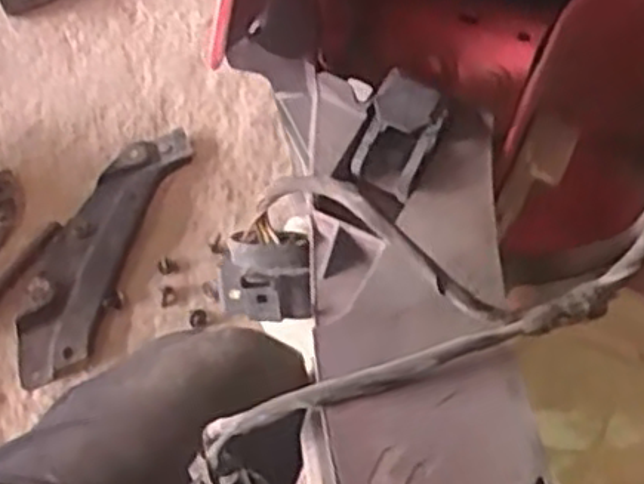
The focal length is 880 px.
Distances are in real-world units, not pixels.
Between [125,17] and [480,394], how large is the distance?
3.207 feet

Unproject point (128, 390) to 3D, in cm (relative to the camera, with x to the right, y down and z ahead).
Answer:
(-12.9, 9.9, 58.8)

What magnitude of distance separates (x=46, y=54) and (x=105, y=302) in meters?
0.375

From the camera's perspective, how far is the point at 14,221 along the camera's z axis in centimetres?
101.4

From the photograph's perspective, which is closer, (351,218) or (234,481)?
(351,218)

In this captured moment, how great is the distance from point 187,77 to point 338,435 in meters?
0.857

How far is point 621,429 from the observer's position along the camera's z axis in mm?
340

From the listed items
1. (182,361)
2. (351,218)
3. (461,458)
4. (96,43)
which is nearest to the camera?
(461,458)

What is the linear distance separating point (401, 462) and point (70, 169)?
81.4 cm

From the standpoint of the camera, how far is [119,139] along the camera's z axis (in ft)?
3.439

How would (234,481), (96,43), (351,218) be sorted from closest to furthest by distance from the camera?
(351,218) → (234,481) → (96,43)

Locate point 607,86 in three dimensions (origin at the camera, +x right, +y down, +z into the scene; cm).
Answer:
(12.5, -6.8, 38.4)

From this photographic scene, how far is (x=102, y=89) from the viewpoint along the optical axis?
1.093 meters

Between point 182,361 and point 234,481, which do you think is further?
point 182,361

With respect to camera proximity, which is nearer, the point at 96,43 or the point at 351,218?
the point at 351,218

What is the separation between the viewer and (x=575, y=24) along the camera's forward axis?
0.358 metres

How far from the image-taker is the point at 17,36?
1.139 m

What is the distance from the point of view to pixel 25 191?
3.373 ft

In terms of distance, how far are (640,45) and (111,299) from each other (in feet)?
2.254

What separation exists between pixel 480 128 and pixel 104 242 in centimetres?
68.7

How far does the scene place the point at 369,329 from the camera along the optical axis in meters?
0.320

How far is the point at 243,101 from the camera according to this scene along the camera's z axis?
3.523ft

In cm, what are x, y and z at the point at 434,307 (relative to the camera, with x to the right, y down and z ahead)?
(4.1, 2.4, 32.1)
